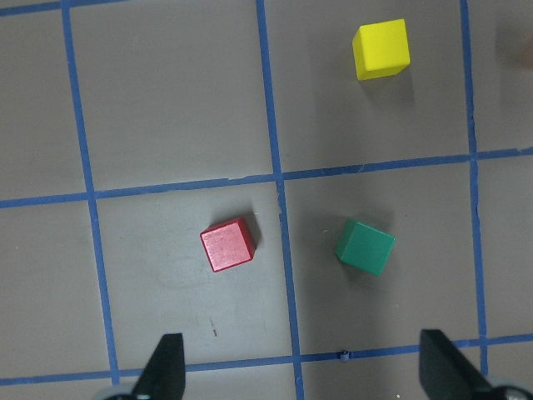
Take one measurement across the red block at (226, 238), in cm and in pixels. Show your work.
Physical size: about 5.0 cm
Endpoints: (221, 223), (236, 265)
Apparent size = sqrt((236 - 221)^2 + (265 - 223)^2) = 45 px
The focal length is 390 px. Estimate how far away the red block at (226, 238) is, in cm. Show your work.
Distance from the camera = focal length * physical size / apparent size = 390 * 5.0 / 45 = 43.3 cm
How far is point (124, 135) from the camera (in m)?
0.481
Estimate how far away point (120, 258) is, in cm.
49.5
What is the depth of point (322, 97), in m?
0.472
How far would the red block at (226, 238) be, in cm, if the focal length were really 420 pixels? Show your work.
Distance from the camera = focal length * physical size / apparent size = 420 * 5.0 / 45 = 46.7 cm
